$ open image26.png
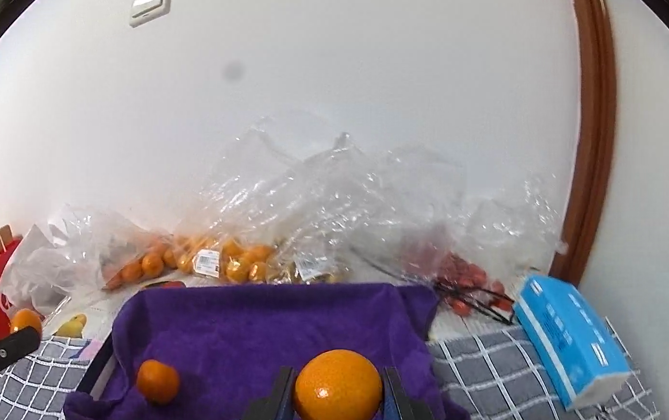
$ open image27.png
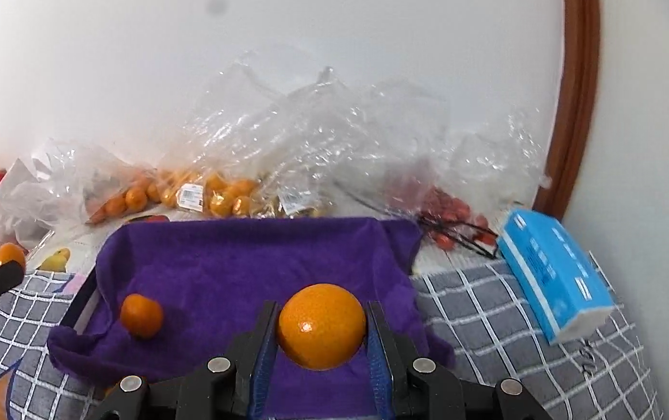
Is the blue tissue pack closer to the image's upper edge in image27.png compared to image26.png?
yes
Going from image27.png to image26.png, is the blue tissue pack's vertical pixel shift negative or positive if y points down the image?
positive
